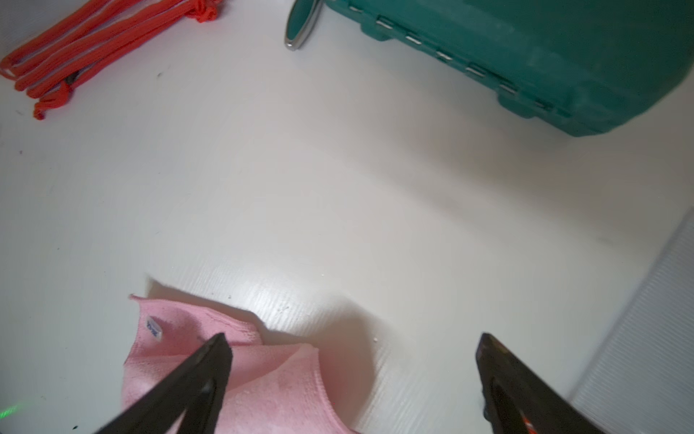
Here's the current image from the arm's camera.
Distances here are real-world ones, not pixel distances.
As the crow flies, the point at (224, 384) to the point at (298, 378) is ten centimetres.
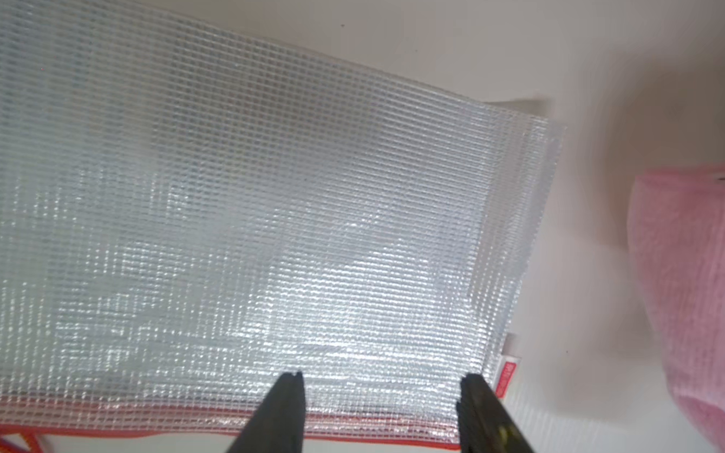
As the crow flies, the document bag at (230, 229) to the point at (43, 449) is thirteen centimetres.
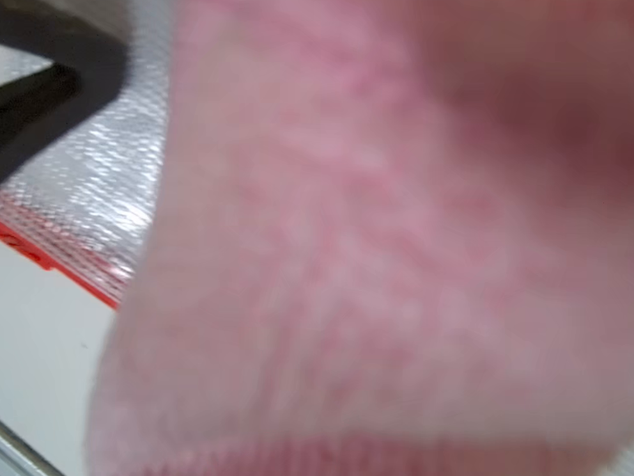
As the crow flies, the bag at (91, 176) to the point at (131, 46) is four centimetres.
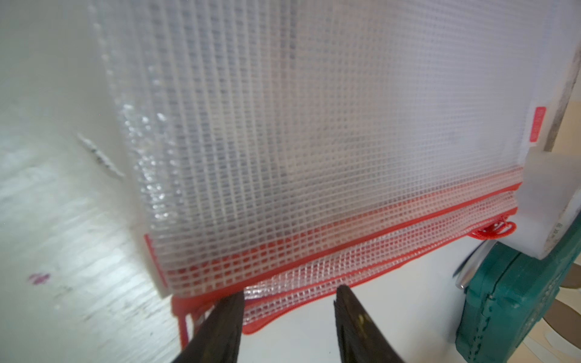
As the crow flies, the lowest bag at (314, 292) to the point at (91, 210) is eleven centimetres.
